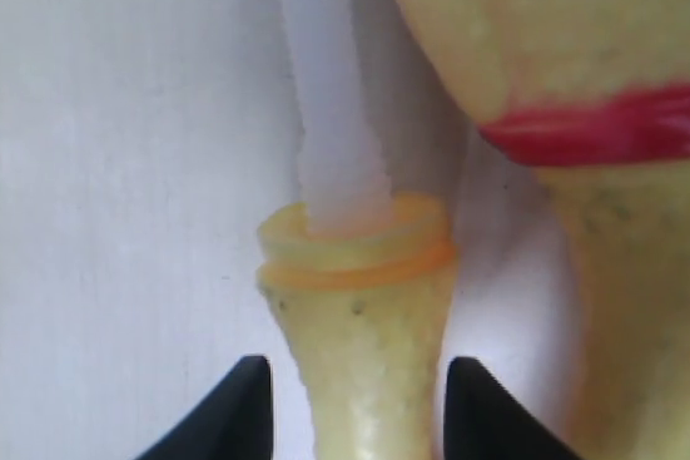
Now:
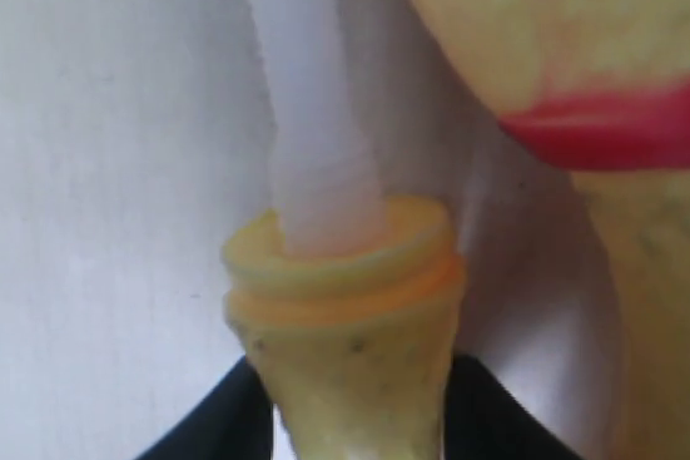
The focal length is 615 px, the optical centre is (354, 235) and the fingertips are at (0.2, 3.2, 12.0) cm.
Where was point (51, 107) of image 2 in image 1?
[107, 113]
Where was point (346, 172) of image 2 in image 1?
[362, 168]
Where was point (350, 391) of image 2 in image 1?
[356, 350]
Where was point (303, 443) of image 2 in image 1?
[316, 393]
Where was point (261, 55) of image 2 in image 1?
[291, 72]
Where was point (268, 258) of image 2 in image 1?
[293, 237]
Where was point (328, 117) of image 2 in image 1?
[346, 124]
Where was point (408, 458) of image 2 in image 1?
[400, 409]
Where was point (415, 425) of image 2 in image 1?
[406, 379]
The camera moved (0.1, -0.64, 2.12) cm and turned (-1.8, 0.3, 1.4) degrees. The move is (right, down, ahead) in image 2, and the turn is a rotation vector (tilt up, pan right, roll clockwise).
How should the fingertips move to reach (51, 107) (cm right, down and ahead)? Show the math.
Match in image 1: (107, 113)
Lens distortion: small
With the camera's turn undone = (107, 113) rotated by (1.8, -0.3, -1.4) degrees = (98, 99)
Parallax in x = 98 - 51 = 47 px
Pixels from centre = 98 - 354 = -256 px
Depth = (focal length × move right - pixels from centre × move ahead) / parallax = (615 × 0.1 - (-256) × 2.12) / 47 = (61.5 - (-542.72)) / 47 = 604.22 / 47 = 12.9 cm
Right of the camera = (x - centre x) × depth / focal length = (51 - 354) × 12.9 / 615 = -6.4 cm
Down from the camera = (y - centre y) × depth / focal length = (107 - 235) × 12.9 / 615 = -2.7 cm
Offset = (right, down, depth) - fingertips = (-6.4, -2.7, 12.9) - (0.2, 3.2, 12.0) = (-6.6, -5.9, 0.9) cm
Would the fingertips close on that exact spot? no
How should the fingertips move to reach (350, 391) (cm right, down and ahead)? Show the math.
Match in image 1: (356, 350)
Lens distortion: small
With the camera's turn undone = (356, 350) rotated by (1.8, -0.3, -1.4) degrees = (355, 330)
Parallax in y = 330 - 391 = -61 px
Pixels from centre = 330 - 235 = 95 px
Depth = (focal length × move down - pixels from centre × move ahead) / parallax = (615 × (-0.64) - 95 × 2.12) / (-61) = (-393.6 - 201.4) / (-61) = -595 / (-61) = 9.8 cm
Right of the camera = (x - centre x) × depth / focal length = (350 - 354) × 9.8 / 615 = -0.1 cm
Down from the camera = (y - centre y) × depth / focal length = (391 - 235) × 9.8 / 615 = 2.5 cm
Offset = (right, down, depth) - fingertips = (-0.1, 2.5, 9.8) - (0.2, 3.2, 12.0) = (-0.3, -0.7, -2.2) cm
Would the fingertips close on that exact spot? maybe
